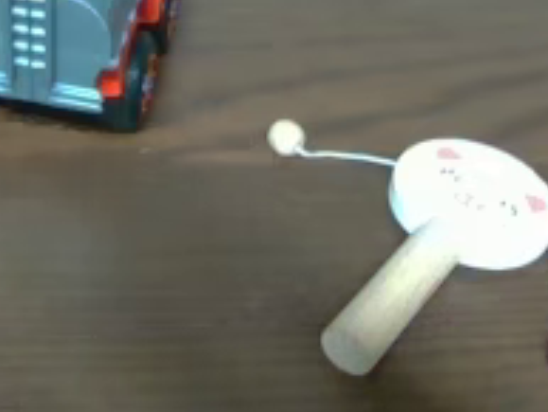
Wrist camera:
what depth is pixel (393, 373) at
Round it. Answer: 0.26 m
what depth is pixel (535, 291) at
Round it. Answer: 0.28 m
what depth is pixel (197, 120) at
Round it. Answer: 0.31 m
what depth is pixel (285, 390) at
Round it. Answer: 0.25 m
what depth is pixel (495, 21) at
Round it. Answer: 0.38 m
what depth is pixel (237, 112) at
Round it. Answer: 0.32 m
